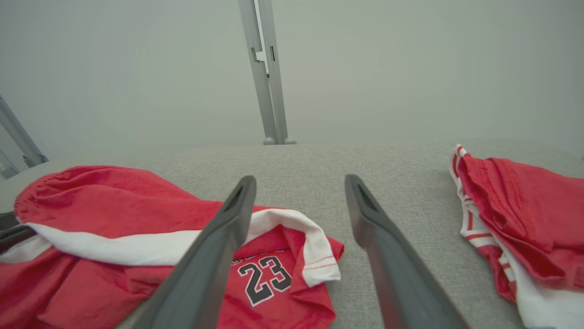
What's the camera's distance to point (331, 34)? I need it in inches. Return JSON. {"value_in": 22.0}
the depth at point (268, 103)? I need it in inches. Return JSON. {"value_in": 26.9}
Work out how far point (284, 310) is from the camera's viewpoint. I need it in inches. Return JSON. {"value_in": 6.1}
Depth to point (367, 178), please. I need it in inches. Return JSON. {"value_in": 11.2}
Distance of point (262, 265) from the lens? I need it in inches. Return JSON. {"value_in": 7.0}
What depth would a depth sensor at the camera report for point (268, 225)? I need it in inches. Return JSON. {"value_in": 7.2}
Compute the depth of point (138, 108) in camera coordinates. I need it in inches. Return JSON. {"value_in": 29.6}
